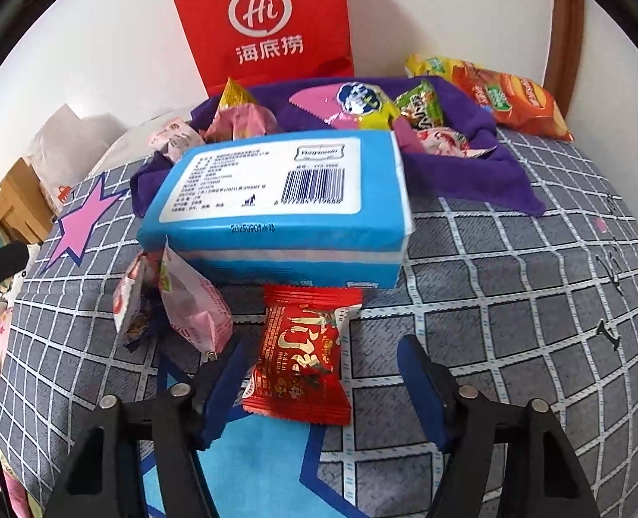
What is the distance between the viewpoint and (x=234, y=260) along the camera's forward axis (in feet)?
0.462

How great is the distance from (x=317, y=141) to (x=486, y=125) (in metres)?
0.175

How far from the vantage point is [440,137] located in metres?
0.191

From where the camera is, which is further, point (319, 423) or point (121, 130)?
point (121, 130)

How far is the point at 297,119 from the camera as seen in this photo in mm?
290

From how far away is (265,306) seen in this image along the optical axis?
0.154 meters

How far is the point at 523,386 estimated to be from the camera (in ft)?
0.338

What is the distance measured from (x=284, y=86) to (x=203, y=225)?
11.21 inches

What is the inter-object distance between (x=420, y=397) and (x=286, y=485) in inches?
3.15

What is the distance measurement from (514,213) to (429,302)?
122 mm

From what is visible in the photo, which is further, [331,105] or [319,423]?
[331,105]

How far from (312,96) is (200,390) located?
22.1 centimetres

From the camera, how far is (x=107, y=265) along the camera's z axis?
19.6cm

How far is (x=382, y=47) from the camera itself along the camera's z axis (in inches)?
14.07

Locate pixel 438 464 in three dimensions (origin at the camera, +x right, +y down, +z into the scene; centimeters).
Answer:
(5.7, 9.7, 8.8)

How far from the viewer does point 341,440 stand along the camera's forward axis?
0.343 ft

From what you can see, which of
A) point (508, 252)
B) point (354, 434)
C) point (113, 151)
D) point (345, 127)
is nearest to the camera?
point (354, 434)

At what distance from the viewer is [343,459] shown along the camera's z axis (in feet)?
0.322

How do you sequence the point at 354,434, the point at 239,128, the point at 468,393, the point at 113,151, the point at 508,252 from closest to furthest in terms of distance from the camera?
the point at 468,393 → the point at 354,434 → the point at 508,252 → the point at 239,128 → the point at 113,151

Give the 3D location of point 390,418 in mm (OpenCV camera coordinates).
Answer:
(35, 77, 109)

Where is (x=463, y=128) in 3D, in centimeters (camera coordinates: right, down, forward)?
(14.8, -13.7, 22.1)

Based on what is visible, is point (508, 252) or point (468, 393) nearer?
point (468, 393)

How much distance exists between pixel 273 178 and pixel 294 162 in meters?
0.016
